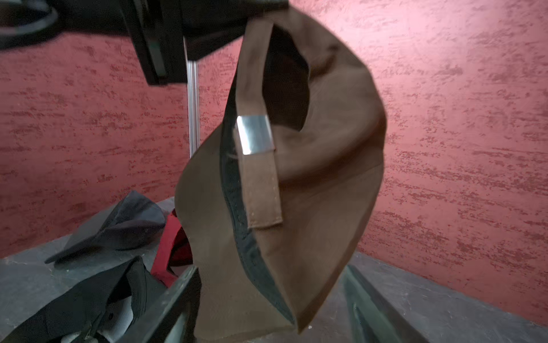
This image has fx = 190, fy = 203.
camera-to-brown strap distance = 11 centimeters.
camera-to-silver metal buckle distance = 12 centimeters.
grip width for the silver metal buckle = 2 centimeters.
Euclidean distance the silver metal buckle seen at (254, 125) to the brown strap seen at (257, 165) = 2 centimeters.
